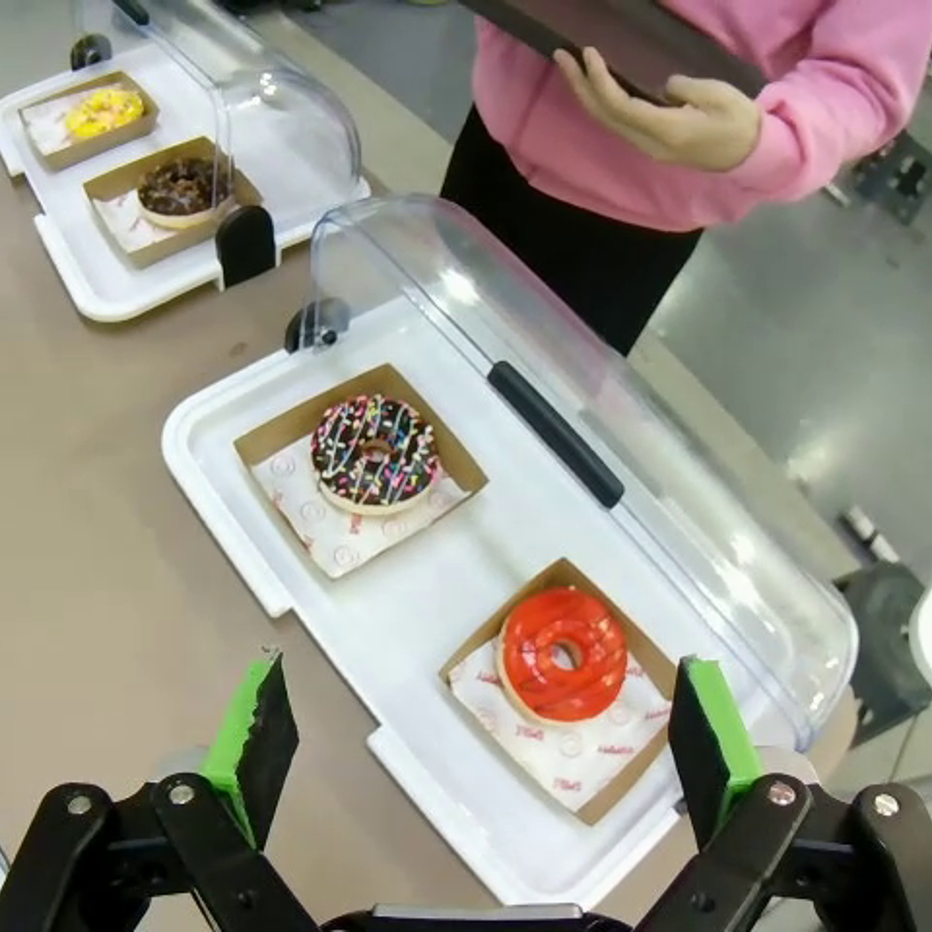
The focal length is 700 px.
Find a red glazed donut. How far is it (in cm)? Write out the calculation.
Location: (567, 622)
Endpoints: (563, 589), (563, 723)
Span in pixels = 723 - 589 = 134 px
Real span ≈ 9.3 cm
Distance = focal length × real span / span in pixels = 700 × 9.3 / 134 = 48.6 cm
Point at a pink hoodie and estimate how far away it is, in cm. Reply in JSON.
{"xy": [843, 63], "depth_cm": 45.2}
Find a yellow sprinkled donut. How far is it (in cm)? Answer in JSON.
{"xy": [109, 107], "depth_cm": 63.9}
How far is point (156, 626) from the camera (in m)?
0.44
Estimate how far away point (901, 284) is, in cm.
262.5
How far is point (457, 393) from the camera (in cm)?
58.3
